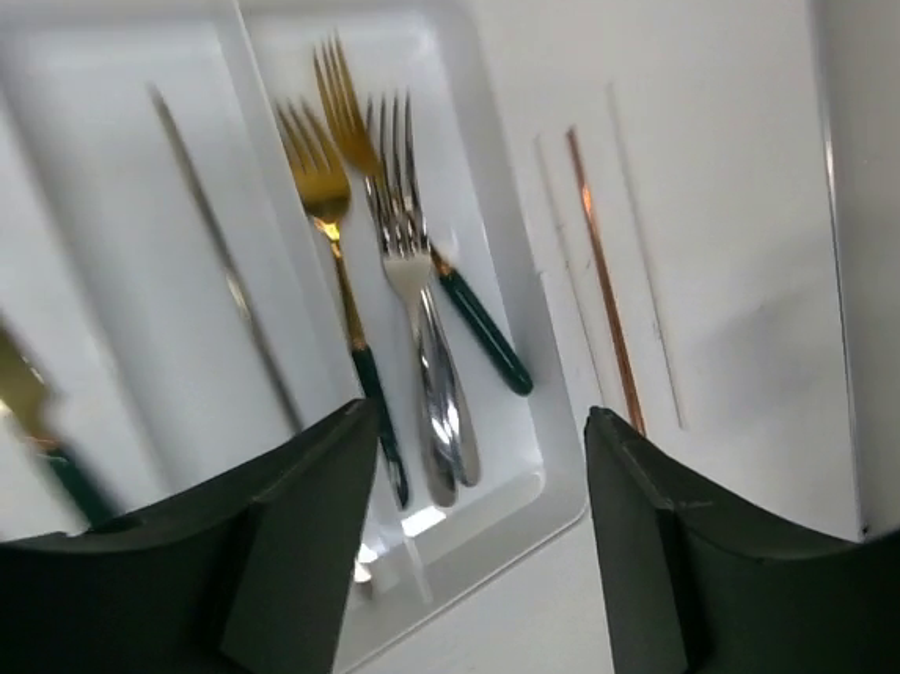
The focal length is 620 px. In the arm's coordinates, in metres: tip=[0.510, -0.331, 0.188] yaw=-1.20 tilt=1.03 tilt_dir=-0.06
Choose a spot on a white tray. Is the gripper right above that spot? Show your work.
White tray: pixel (82, 66)
Spot straight below the gripper: (293, 387)
Error right in the picture ≈ -0.081 m
Error up in the picture ≈ 0.120 m
Picture right, in the arm's axes = (cos(yaw), sin(yaw)) = (cos(-1.20), sin(-1.20)) = (0.362, -0.932)
Picture up, in the arm's axes = (-sin(yaw), cos(yaw)) = (0.932, 0.362)
Move = error right × picture right + error up × picture up = -0.081 × (0.362, -0.932) + 0.120 × (0.932, 0.362) = (0.083, 0.119) m
New position = tip + move = (0.510, -0.331) + (0.083, 0.119) = (0.593, -0.212) m
Distance to move = √(0.083² + 0.119²) = 0.145 m
Lined up (within 0.02 m)? 0.145 ≥ 0.02, so no
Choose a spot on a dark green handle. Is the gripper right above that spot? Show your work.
Dark green handle: pixel (465, 302)
Spot straight below the gripper: (293, 387)
Error right in the picture ≈ 0.081 m
Error up in the picture ≈ 0.041 m
Picture right, in the arm's axes = (cos(yaw), sin(yaw)) = (cos(-1.20), sin(-1.20)) = (0.362, -0.932)
Picture up, in the arm's axes = (-sin(yaw), cos(yaw)) = (0.932, 0.362)
Move = error right × picture right + error up × picture up = 0.081 × (0.362, -0.932) + 0.041 × (0.932, 0.362) = (0.068, -0.061) m
New position = tip + move = (0.510, -0.331) + (0.068, -0.061) = (0.578, -0.392) m
Distance to move = √(0.068² + (-0.061)²) = 0.091 m
Lined up (within 0.02 m)? 0.091 ≥ 0.02, so no
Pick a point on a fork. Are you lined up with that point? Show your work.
Fork: pixel (319, 176)
Spot straight below the gripper: (293, 387)
Error right in the picture ≈ 0.005 m
Error up in the picture ≈ 0.091 m
Picture right, in the arm's axes = (cos(yaw), sin(yaw)) = (cos(-1.20), sin(-1.20)) = (0.362, -0.932)
Picture up, in the arm's axes = (-sin(yaw), cos(yaw)) = (0.932, 0.362)
Move = error right × picture right + error up × picture up = 0.005 × (0.362, -0.932) + 0.091 × (0.932, 0.362) = (0.087, 0.028) m
New position = tip + move = (0.510, -0.331) + (0.087, 0.028) = (0.597, -0.303) m
Distance to move = √(0.087² + 0.028²) = 0.091 m
Lined up (within 0.02 m)? 0.091 ≥ 0.02, so no
